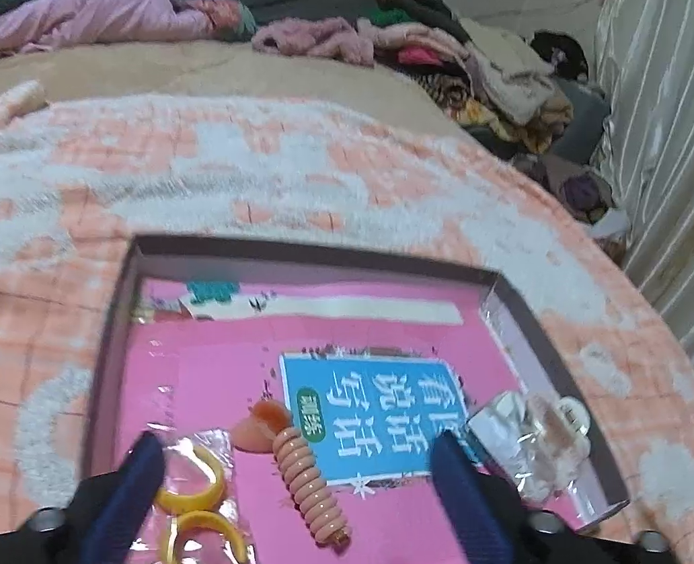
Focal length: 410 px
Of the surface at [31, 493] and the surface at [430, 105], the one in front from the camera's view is the surface at [31, 493].
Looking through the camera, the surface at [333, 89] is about 914 mm away.
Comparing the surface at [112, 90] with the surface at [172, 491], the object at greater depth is the surface at [112, 90].
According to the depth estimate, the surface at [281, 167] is 474 mm from the camera.
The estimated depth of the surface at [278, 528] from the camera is 167 mm.
